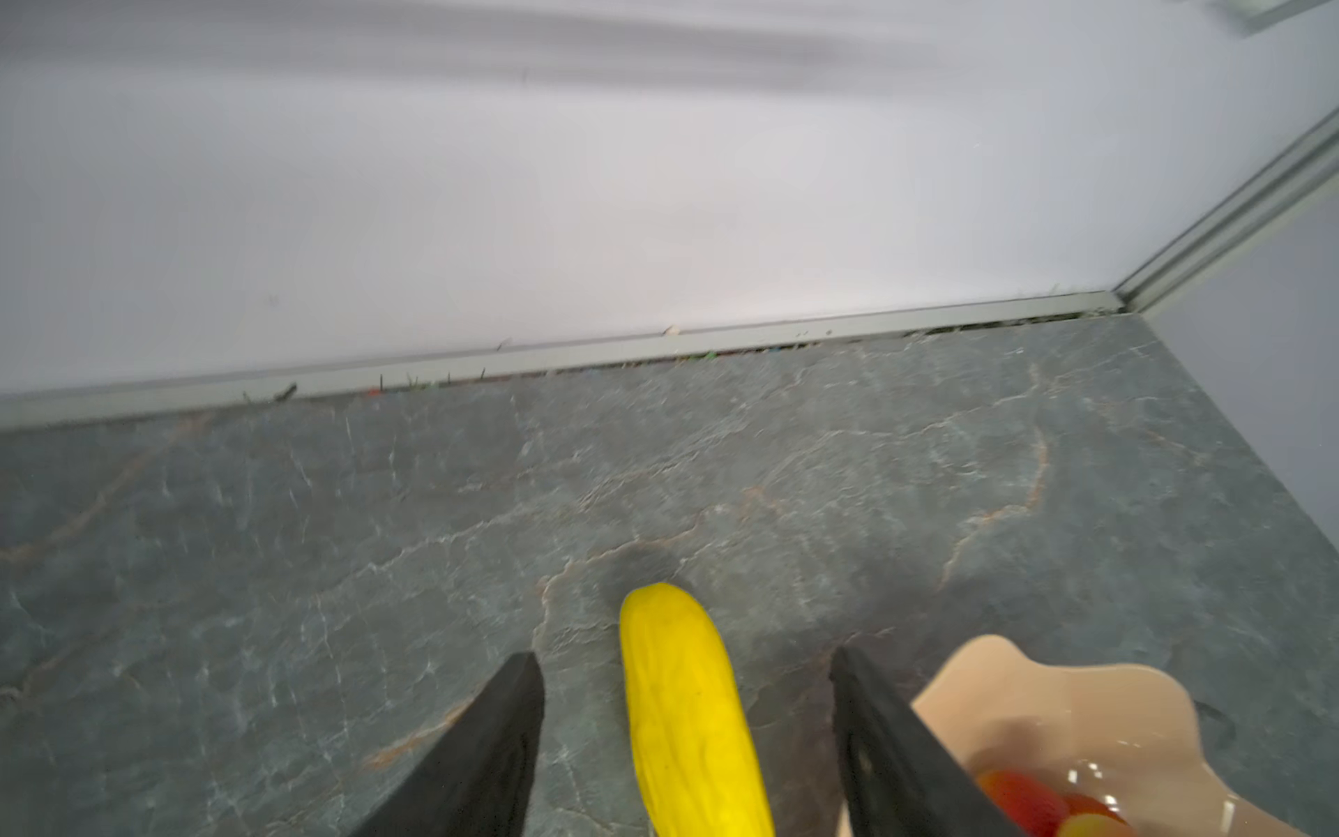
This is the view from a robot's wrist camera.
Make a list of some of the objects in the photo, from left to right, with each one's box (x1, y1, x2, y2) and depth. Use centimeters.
- yellow fruit: [620, 584, 774, 837]; 19.9 cm
- beige bowl: [912, 635, 1303, 837]; 23.9 cm

